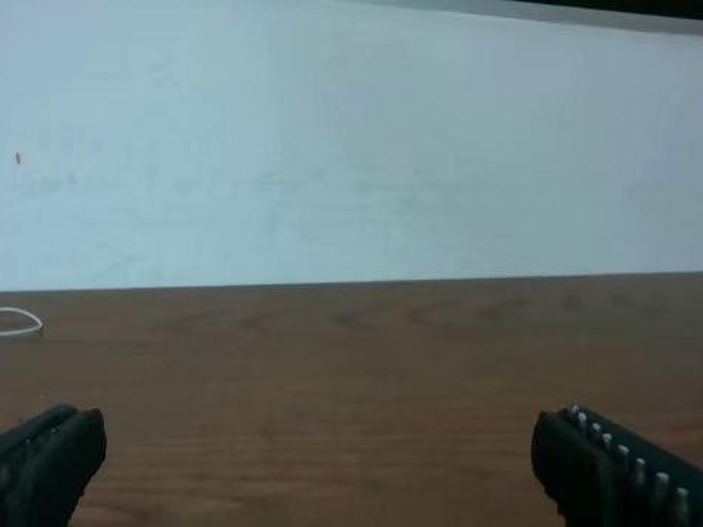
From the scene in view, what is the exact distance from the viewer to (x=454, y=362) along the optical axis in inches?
20.52

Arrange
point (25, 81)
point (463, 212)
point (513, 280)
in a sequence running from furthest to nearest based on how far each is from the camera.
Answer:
point (513, 280) → point (463, 212) → point (25, 81)

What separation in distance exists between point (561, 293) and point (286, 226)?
1.352 ft

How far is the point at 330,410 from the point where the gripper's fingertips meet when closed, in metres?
0.347

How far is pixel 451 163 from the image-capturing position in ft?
2.146

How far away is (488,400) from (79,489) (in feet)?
1.399

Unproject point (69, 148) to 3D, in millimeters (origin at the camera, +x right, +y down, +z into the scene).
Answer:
(-327, -133, 529)

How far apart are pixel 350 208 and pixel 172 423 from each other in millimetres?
358

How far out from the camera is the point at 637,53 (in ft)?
2.188

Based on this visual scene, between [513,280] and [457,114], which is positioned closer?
[457,114]

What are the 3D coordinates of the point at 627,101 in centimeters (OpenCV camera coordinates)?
(38.7, -22.8, 69.0)

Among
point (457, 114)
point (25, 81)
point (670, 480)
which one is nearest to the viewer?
point (670, 480)

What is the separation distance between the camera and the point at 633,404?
0.483 m

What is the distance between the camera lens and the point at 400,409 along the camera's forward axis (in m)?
0.440

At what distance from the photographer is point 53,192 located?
54.1 cm

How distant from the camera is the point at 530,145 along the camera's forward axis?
67.5 centimetres

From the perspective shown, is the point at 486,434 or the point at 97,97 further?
the point at 97,97

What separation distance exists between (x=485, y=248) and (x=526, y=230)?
2.67 inches

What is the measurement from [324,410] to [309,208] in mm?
287

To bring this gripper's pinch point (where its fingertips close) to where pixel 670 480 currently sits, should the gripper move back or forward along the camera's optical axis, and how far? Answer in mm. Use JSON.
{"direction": "back", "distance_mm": 26}

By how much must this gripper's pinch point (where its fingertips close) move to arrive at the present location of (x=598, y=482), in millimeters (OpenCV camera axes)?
(48, 3, -13)

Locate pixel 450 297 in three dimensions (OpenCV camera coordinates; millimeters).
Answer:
(135, 48, 666)

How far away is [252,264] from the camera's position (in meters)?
0.633

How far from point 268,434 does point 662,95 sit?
27.90 inches

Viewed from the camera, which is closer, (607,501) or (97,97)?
(607,501)

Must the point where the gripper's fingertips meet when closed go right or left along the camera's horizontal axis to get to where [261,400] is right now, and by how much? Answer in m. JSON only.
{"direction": "left", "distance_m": 0.076}

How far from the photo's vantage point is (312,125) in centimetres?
58.9
